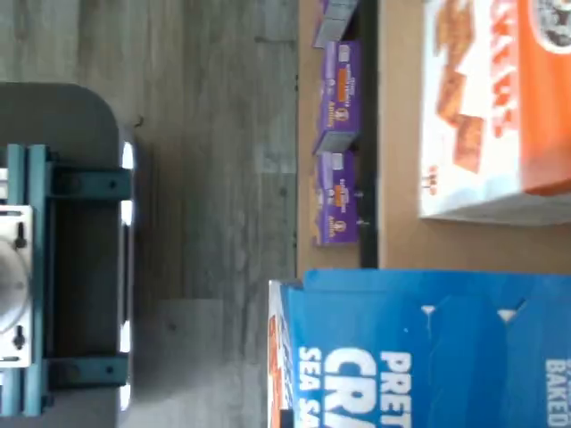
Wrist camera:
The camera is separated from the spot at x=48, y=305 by 66 centimetres.
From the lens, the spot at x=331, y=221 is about 79 centimetres away.
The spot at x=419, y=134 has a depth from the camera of 34 centimetres.
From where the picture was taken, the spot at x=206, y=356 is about 102 centimetres away.
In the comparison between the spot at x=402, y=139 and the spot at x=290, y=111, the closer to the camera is the spot at x=402, y=139.
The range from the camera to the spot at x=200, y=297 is 103 centimetres.
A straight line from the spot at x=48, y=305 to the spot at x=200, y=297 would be 39 centimetres long.
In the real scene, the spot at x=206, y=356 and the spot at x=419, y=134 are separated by 78 centimetres, point to point.
